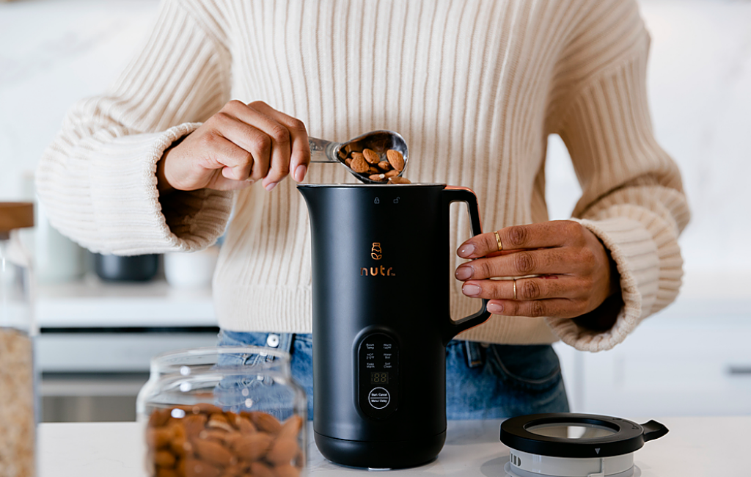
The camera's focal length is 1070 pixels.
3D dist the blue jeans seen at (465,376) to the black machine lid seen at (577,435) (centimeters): 21.8
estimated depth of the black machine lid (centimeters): 89.7
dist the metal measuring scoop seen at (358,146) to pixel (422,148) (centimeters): 10.8
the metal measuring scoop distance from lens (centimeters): 102.6
